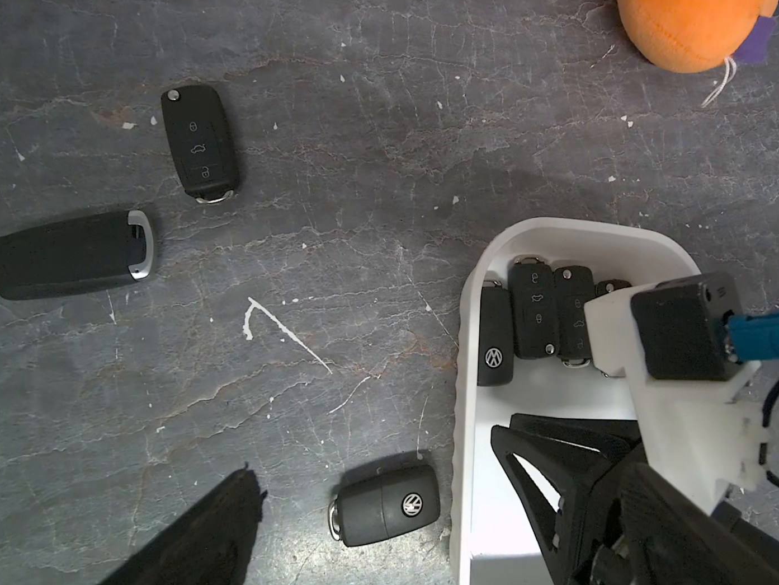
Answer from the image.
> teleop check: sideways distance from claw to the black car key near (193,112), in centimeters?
left: 15.2
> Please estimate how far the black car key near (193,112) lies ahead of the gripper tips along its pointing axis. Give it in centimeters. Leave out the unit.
18.8
